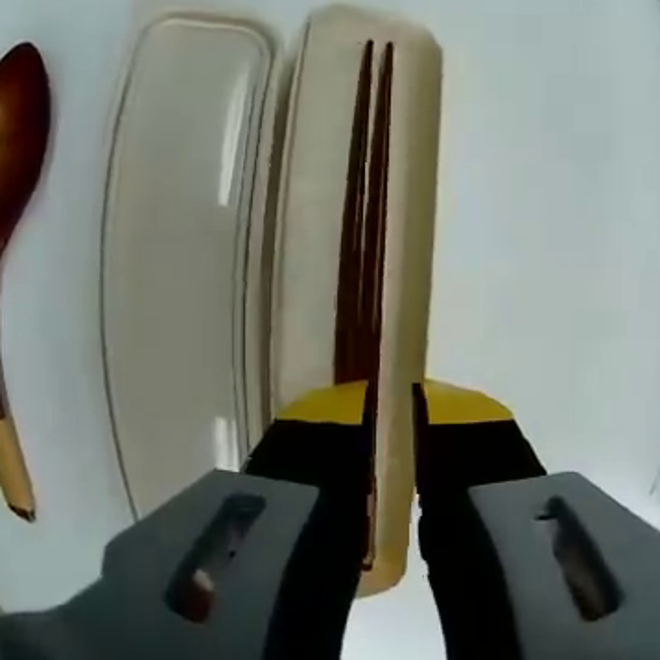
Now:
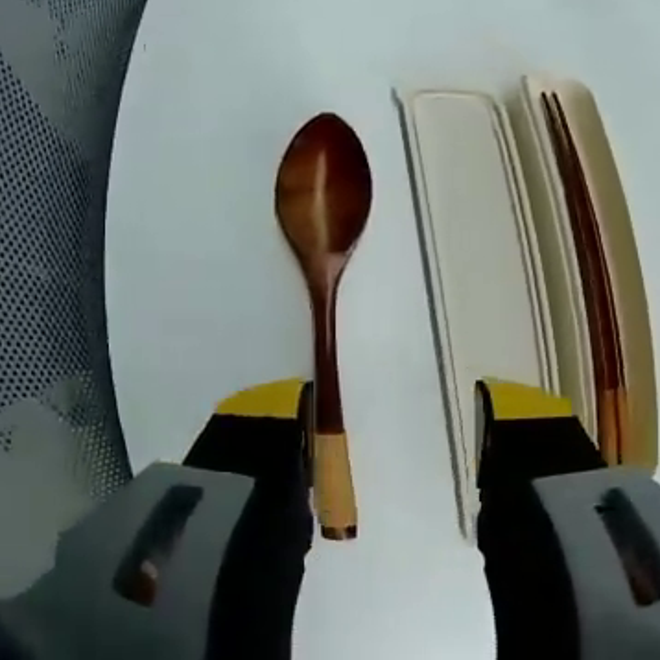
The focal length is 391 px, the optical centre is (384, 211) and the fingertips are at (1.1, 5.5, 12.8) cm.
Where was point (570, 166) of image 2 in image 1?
[371, 136]
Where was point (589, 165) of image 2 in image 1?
[402, 140]
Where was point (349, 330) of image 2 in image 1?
[12, 314]
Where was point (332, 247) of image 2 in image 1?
out of view
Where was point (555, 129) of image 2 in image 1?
[368, 89]
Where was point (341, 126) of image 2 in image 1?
[37, 61]
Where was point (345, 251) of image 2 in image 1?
[9, 219]
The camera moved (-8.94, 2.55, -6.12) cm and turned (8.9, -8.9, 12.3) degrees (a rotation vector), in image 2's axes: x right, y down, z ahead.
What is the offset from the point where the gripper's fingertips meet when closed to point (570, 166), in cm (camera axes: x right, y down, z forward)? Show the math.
In image 1: (371, 136)
Lens distortion: too large to triangulate
Depth ≈ 19.8 cm
Right of the camera ≈ 10.3 cm
Down from the camera ≈ -2.5 cm
From the fingertips = (right, down, depth) - fingertips = (10.3, -2.5, 19.8) - (1.1, 5.5, 12.8) = (9.2, -8.0, 7.0) cm
Between the fingers? no
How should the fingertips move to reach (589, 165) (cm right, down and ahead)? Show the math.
In image 1: (402, 140)
Lens distortion: too large to triangulate
Depth ≈ 19.6 cm
Right of the camera ≈ 11.4 cm
Down from the camera ≈ -2.6 cm
From the fingertips = (right, down, depth) - fingertips = (11.4, -2.6, 19.6) - (1.1, 5.5, 12.8) = (10.3, -8.1, 6.8) cm
Between the fingers? no
